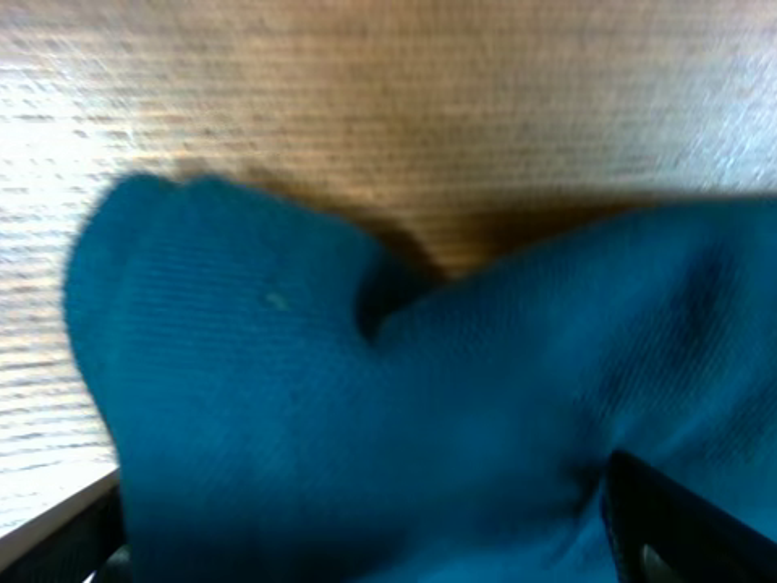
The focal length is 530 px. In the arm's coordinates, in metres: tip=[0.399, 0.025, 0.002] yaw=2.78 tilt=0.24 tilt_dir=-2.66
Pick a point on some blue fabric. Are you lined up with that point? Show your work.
Blue fabric: at (368, 418)
Where the gripper would land: (387, 479)
Gap right in the picture ≈ -0.003 m
Gap up in the picture ≈ 0.015 m
Picture right, in the arm's axes = (cos(yaw), sin(yaw)) = (cos(2.78), sin(2.78)) = (-0.935, 0.354)
Picture up, in the arm's axes = (-sin(yaw), cos(yaw)) = (-0.354, -0.935)
Move = gap right * picture right + gap up * picture up = -0.003 * (-0.935, 0.354) + 0.015 * (-0.354, -0.935) = (-0.003, -0.015) m
Goal = tip + move = (0.399, 0.025) + (-0.003, -0.015) = (0.396, 0.010) m
Distance to move = sqrt((-0.003)^2 + (-0.015)^2) = 0.015 m
Lined up (within 0.02 m)? 0.015 < 0.02, so yes
